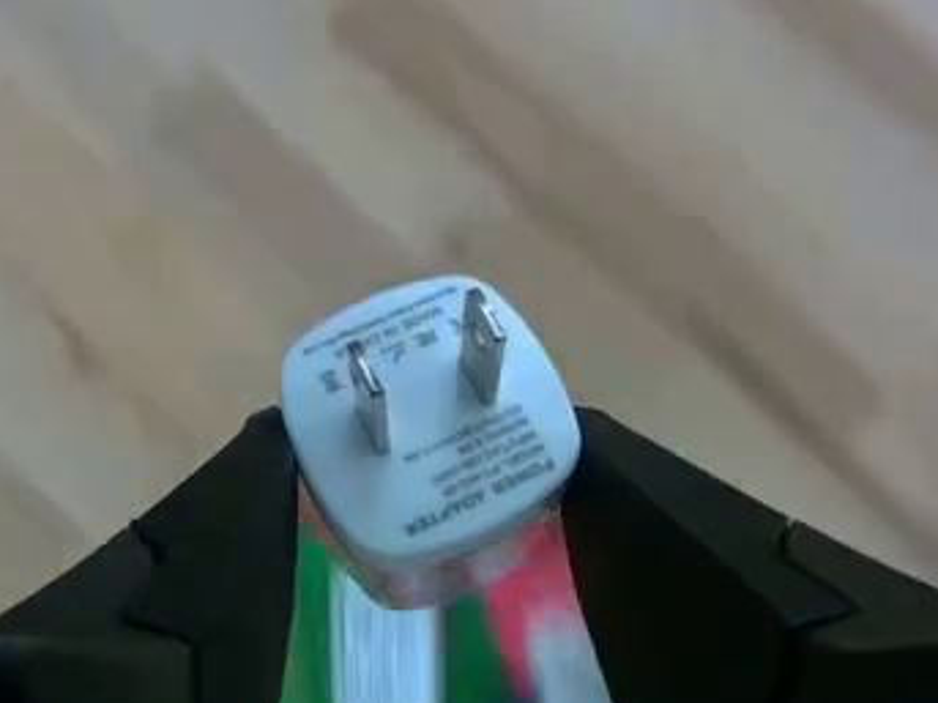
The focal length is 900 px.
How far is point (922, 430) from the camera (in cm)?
23.4
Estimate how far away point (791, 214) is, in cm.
23.6
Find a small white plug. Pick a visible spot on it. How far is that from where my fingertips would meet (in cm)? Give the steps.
Where the fingertips would meet: pixel (449, 460), depth ≈ 10.9 cm
Small white plug: pixel (433, 428), depth ≈ 9.7 cm
Forward = object depth − fingertip depth = 9.7 − 10.9 = -1.2 cm
Right of the fingertips ≈ -0.3 cm
Down from the fingertips ≈ -0.5 cm
Straight-line distance = √(forward² + right² + down²) = √((-1.2)² + (-0.3)² + (-0.5)²) = 1.3 cm
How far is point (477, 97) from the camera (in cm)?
24.8
